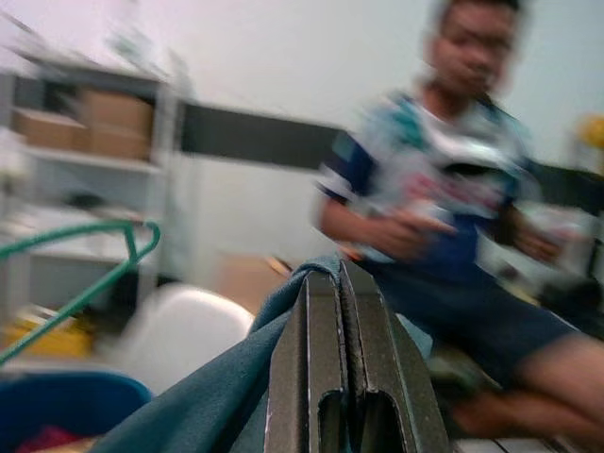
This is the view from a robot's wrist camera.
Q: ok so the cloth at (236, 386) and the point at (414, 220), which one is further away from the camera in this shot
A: The point at (414, 220).
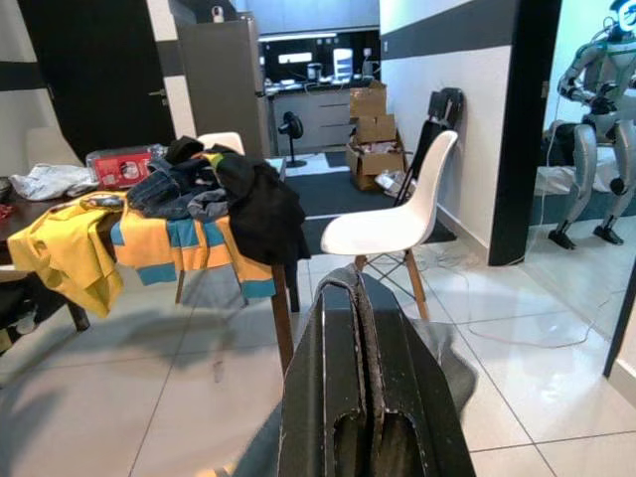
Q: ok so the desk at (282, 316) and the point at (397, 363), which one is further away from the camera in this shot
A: The desk at (282, 316).
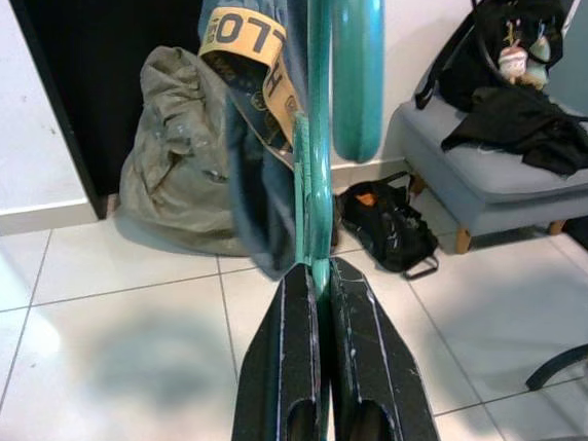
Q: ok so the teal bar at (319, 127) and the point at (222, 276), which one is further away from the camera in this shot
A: The point at (222, 276).
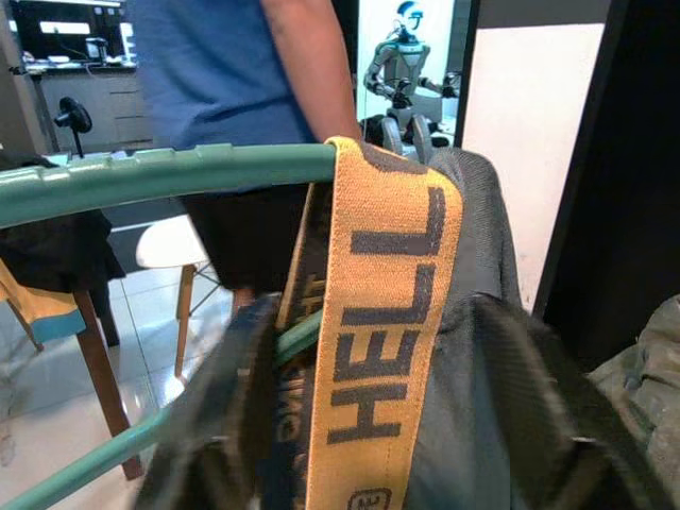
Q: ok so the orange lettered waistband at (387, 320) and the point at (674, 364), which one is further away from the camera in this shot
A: The point at (674, 364).
